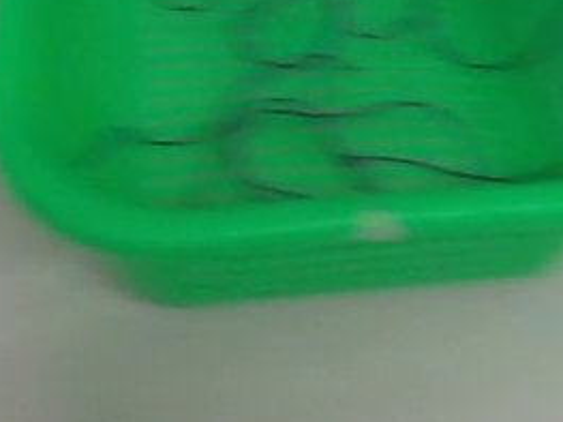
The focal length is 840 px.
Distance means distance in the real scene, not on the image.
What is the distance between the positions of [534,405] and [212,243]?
15.4cm

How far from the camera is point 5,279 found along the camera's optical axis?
12.99 inches

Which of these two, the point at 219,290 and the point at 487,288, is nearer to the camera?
the point at 219,290

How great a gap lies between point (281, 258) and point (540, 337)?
0.123 meters

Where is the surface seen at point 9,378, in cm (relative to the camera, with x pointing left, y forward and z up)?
(9.8, 30.6, -6.1)

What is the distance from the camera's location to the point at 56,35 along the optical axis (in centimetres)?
31.5

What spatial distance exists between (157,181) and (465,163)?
0.138 m

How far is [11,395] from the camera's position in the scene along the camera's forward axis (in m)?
0.302

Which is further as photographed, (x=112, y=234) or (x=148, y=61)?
(x=148, y=61)

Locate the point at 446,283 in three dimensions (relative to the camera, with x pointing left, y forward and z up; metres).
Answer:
(-0.067, 0.344, -0.030)

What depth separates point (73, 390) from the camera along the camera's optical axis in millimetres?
305

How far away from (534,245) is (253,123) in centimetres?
14.3

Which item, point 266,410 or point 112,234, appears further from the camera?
point 266,410

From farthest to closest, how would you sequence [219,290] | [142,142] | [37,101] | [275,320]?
[142,142]
[275,320]
[219,290]
[37,101]

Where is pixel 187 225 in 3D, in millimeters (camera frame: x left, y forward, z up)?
(26, 235, -4)

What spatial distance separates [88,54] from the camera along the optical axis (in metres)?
0.368

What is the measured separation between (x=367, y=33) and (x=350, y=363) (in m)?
0.184

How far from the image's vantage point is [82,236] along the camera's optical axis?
235 millimetres

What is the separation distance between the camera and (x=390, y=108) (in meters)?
0.397

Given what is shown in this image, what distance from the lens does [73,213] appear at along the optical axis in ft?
0.772

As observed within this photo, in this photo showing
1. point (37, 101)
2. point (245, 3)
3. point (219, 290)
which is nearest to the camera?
point (37, 101)

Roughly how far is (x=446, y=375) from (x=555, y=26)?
172 millimetres

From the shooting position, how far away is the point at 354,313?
0.334 meters
